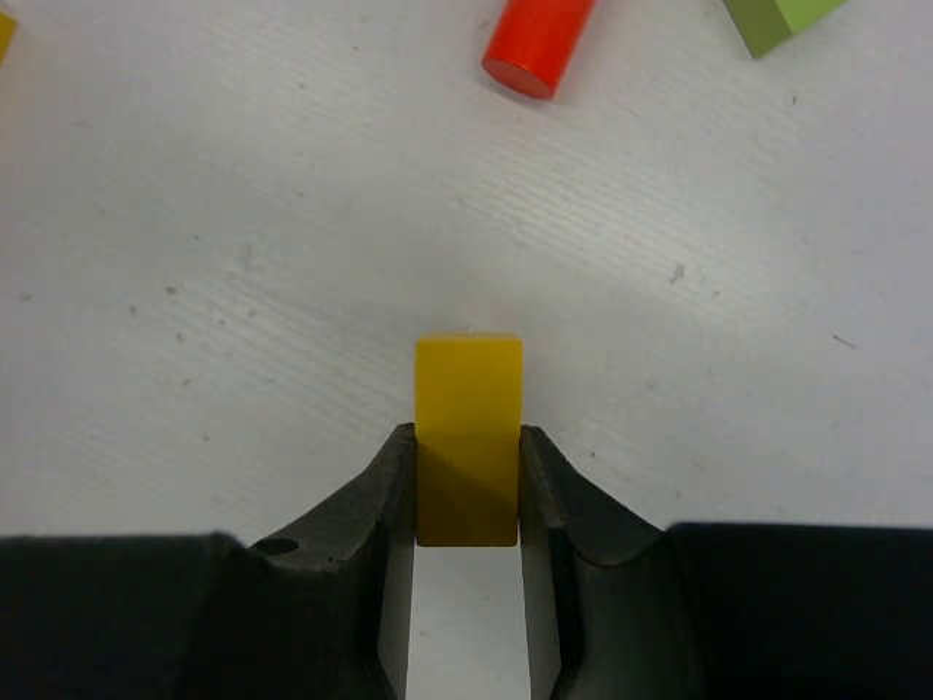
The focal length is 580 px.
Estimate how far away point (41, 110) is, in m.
0.174
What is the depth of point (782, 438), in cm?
19.6
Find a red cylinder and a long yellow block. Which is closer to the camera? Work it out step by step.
Red cylinder: pixel (529, 51), depth ≈ 15.5 cm
Long yellow block: pixel (468, 375), depth ≈ 13.0 cm
Compare the depths: 13.0 < 15.5
Answer: long yellow block
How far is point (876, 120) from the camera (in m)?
0.178
